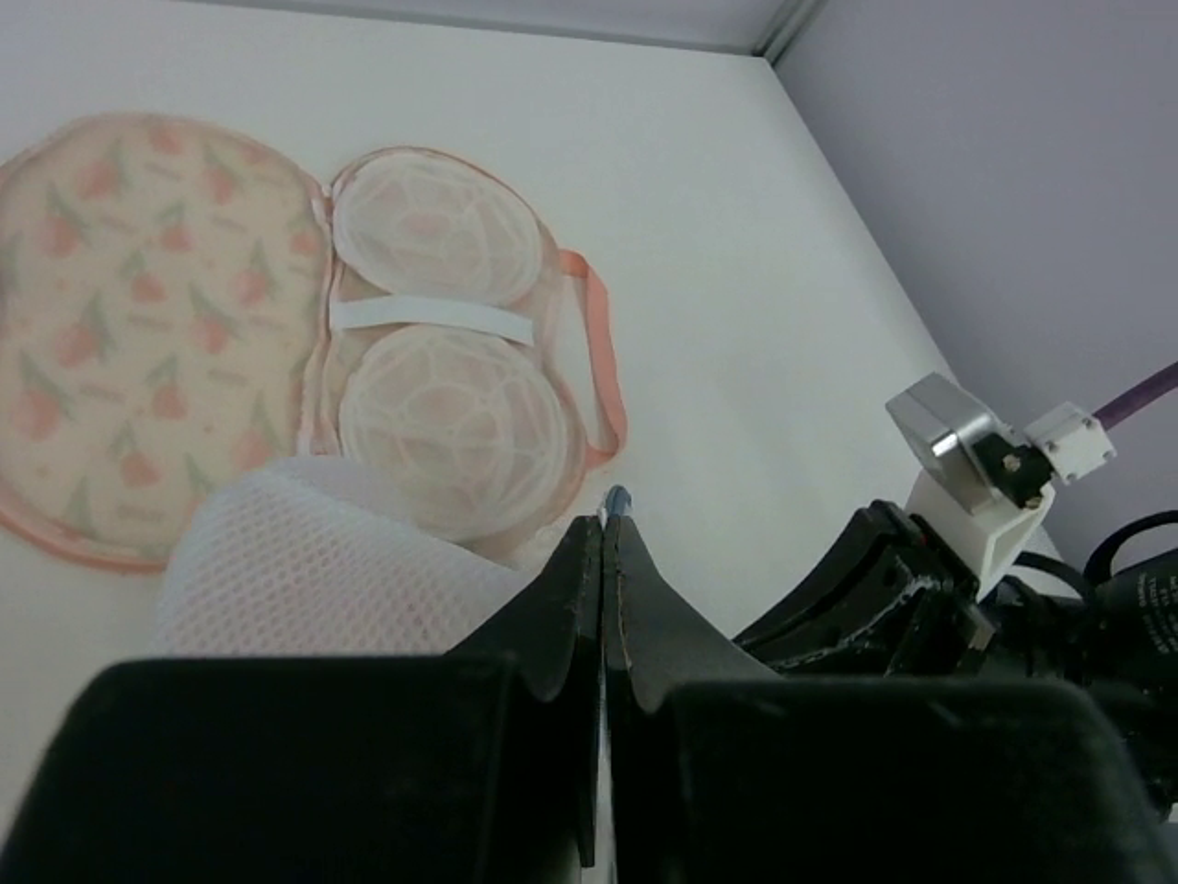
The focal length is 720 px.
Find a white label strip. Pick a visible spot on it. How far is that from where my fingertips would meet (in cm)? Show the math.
Where the fingertips would meet: pixel (603, 536), depth ≈ 14.9 cm
White label strip: pixel (398, 308), depth ≈ 47.6 cm
Forward = object depth − fingertip depth = 47.6 − 14.9 = 32.7 cm
Right of the fingertips ≈ -13.3 cm
Down from the fingertips ≈ -10.8 cm
Distance = √(forward² + right² + down²) = √(32.7² + (-13.3)² + (-10.8)²) = 36.9 cm
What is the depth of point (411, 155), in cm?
55.1
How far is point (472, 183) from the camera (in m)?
0.563
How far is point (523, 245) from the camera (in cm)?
55.5
